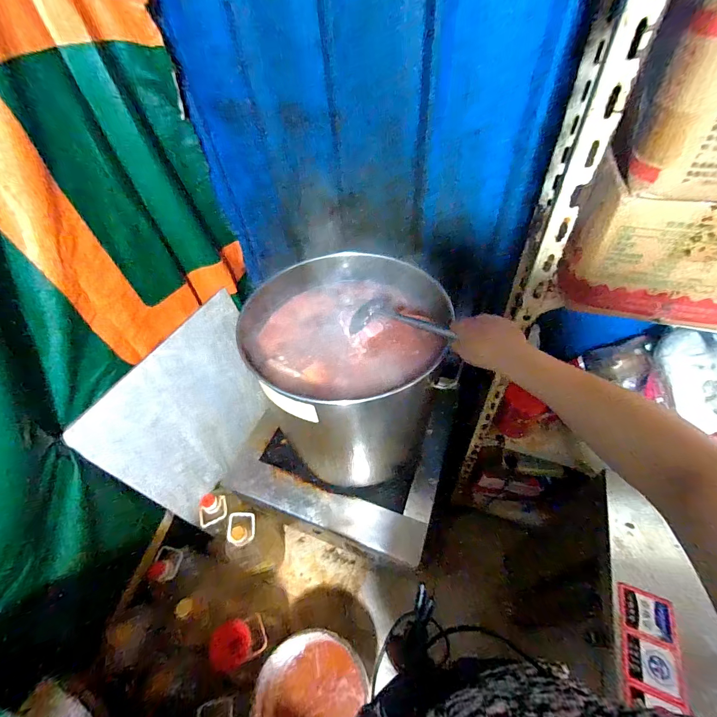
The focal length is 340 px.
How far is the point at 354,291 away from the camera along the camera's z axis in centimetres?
96.0

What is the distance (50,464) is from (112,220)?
595mm

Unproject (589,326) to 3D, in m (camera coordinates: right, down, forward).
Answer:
(0.696, -0.097, 1.015)

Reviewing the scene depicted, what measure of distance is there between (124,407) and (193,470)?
37.0 cm

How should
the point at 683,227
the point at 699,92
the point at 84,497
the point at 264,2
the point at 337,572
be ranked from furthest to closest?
the point at 337,572 > the point at 84,497 > the point at 264,2 > the point at 683,227 > the point at 699,92

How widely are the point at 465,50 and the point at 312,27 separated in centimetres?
34.0

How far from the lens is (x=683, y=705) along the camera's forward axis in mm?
475

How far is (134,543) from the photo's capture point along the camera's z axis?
1039 mm

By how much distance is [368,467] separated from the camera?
1028 mm

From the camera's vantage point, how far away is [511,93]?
670 millimetres

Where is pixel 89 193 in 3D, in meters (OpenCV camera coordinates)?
(-0.615, -0.377, 0.769)

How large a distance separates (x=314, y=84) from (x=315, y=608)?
5.411 ft

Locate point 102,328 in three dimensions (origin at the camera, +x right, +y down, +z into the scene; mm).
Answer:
(-643, -76, 845)

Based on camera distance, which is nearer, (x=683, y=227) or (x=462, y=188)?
(x=683, y=227)

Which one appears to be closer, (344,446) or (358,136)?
(358,136)

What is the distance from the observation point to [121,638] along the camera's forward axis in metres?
0.976

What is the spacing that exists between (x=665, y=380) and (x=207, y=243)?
4.210ft

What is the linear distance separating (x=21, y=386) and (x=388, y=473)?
90.6 cm

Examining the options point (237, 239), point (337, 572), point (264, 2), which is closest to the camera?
point (264, 2)

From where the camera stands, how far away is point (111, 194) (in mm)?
807

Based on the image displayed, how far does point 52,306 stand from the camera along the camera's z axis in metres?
0.733

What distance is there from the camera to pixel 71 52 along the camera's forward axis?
698 millimetres

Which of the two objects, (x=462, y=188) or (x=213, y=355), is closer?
(x=462, y=188)
